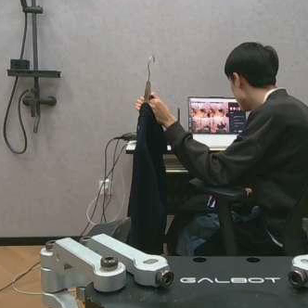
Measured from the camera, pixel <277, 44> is 2.20m away.
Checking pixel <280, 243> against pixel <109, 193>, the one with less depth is pixel <280, 243>.
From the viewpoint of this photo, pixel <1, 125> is 2.35m away.
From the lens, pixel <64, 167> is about 2.39m away.
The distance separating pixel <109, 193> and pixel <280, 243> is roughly 1.35m.
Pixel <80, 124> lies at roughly 2.34m from the camera.
